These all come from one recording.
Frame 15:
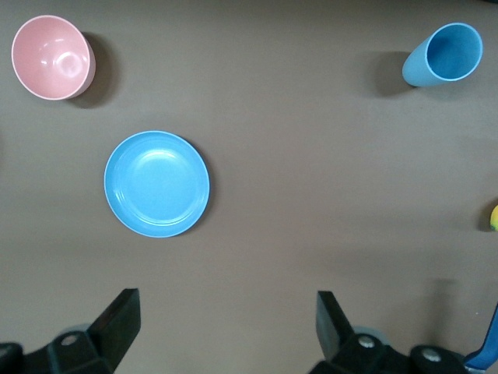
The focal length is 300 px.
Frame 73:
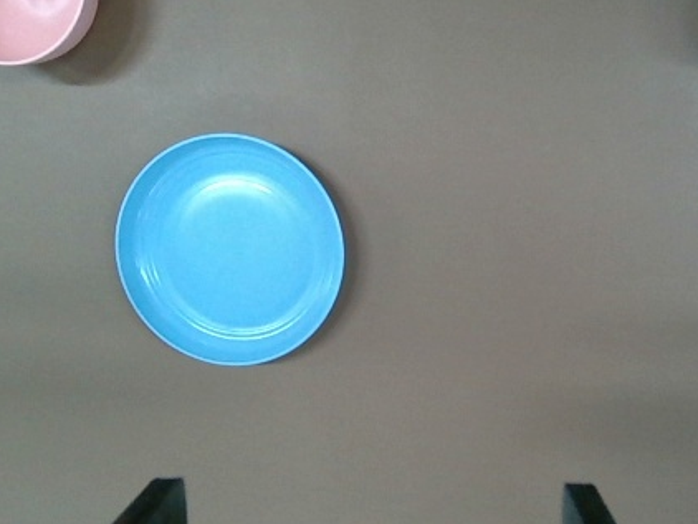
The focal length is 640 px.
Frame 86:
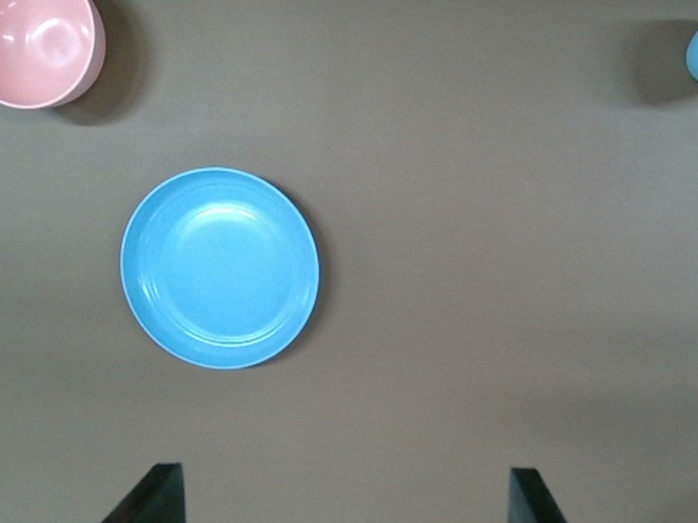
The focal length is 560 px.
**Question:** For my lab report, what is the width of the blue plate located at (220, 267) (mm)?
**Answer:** 200 millimetres.

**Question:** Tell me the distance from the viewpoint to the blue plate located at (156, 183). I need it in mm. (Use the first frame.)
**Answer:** 572 millimetres.

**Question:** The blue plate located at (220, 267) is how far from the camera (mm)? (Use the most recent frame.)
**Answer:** 559 millimetres.

